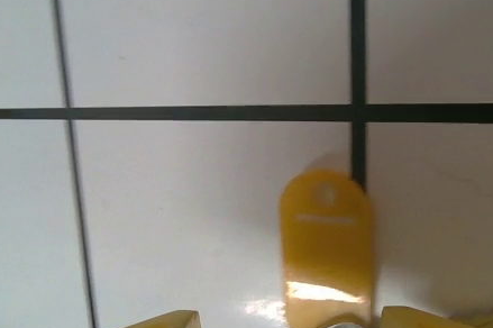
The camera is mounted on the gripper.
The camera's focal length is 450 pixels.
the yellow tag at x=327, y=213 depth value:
10.6 cm
